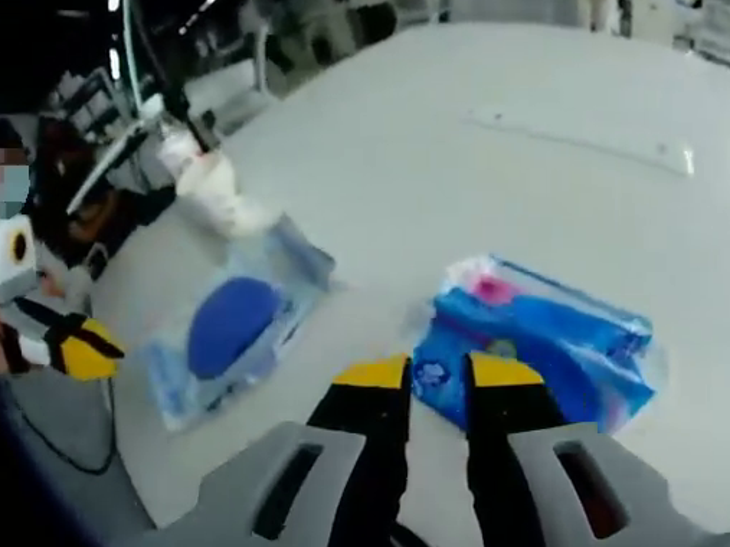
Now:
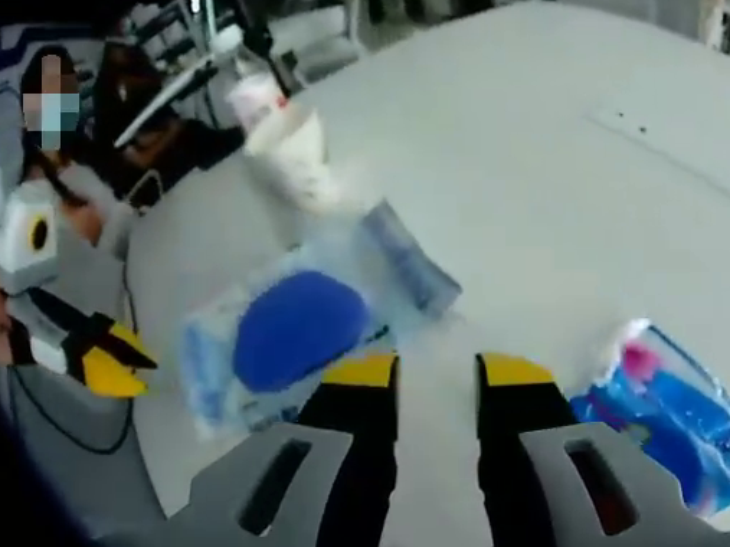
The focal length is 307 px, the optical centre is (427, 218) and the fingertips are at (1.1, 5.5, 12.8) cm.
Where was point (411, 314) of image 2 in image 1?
[307, 289]
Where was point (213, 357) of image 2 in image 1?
[173, 363]
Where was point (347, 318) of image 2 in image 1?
[264, 304]
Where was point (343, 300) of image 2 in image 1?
[260, 291]
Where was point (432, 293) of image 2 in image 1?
[318, 269]
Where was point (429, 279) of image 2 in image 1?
[315, 260]
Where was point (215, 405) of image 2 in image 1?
[177, 400]
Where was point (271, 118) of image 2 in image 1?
[193, 166]
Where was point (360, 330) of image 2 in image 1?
[273, 310]
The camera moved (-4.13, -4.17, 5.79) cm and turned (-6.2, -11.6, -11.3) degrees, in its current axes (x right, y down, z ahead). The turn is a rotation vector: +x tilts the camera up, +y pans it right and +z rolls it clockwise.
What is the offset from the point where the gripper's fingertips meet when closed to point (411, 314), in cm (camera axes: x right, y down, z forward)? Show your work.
Match in image 1: (307, 289)
Lens distortion: small
Without the rotation = (307, 289) rotated by (6.2, 11.6, 11.3) degrees = (368, 235)
Disparity in y = 235 - 314 = -79 px
Pixels from centre = 235 - 218 = 17 px
Depth = (focal length * move down - pixels from centre * move ahead) / disparity = (307 * (-4.17) - 17 * 5.79) / (-79) = (-1280.19 - 98.43) / (-79) = -1378.62 / (-79) = 17.5 cm
Right of the camera ~ -1.0 cm
Down from the camera ~ 5.7 cm
From the fingertips = (right, down, depth) - fingertips = (-1.0, 5.7, 17.5) - (1.1, 5.5, 12.8) = (-2.1, 0.2, 4.7) cm
If I closed now, would that point be between the fingertips? no
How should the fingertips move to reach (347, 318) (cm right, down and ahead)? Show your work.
Match in image 1: (264, 304)
Lens distortion: significant, but it mostly cancels in the depth
Without the rotation = (264, 304) rotated by (6.2, 11.6, 11.3) degrees = (330, 239)
Disparity in y = 239 - 318 = -79 px
Pixels from centre = 239 - 218 = 21 px
Depth = (focal length * move down - pixels from centre * move ahead) / disparity = (307 * (-4.17) - 21 * 5.79) / (-79) = (-1280.19 - 121.59) / (-79) = -1401.78 / (-79) = 17.7 cm
Right of the camera ~ -4.9 cm
Down from the camera ~ 6.2 cm
From the fingertips = (right, down, depth) - fingertips = (-4.9, 6.2, 17.7) - (1.1, 5.5, 12.8) = (-6.0, 0.7, 4.9) cm
If I closed now, would that point be between the fingertips? no
